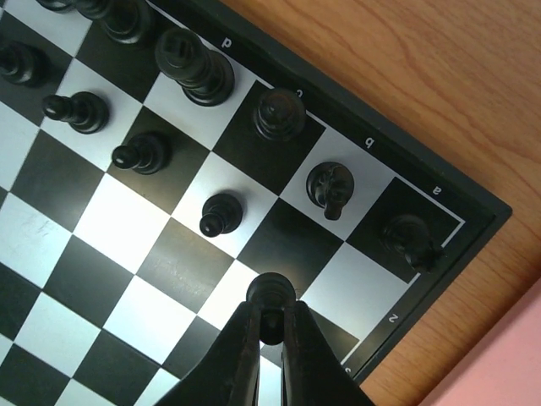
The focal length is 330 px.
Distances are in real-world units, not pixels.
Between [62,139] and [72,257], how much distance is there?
0.050 meters

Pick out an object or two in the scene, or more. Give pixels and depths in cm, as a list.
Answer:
- bishop (280, 114): 9.1 cm
- knight (330, 187): 9.7 cm
- black pawn (270, 293): 9.8 cm
- rook (410, 238): 11.1 cm

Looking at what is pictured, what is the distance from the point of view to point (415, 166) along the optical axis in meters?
0.122

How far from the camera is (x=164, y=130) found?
0.127 meters

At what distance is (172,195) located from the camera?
132 mm

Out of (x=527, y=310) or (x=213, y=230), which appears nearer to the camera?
(x=213, y=230)

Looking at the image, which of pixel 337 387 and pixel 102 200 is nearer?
pixel 337 387

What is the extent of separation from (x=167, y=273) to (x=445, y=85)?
137 millimetres

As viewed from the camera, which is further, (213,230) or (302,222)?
(302,222)

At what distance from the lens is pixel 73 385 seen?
15.5 centimetres

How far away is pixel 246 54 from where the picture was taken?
11.9 cm

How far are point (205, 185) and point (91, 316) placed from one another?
0.265ft

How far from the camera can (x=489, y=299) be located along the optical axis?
147mm

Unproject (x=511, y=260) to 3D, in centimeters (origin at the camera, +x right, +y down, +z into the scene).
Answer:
(10.5, 2.5, 14.3)

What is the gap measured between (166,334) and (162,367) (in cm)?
1.7

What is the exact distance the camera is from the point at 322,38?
0.132 m

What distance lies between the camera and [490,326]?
0.150 meters

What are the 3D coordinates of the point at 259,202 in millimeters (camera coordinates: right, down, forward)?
(-4, 0, 130)
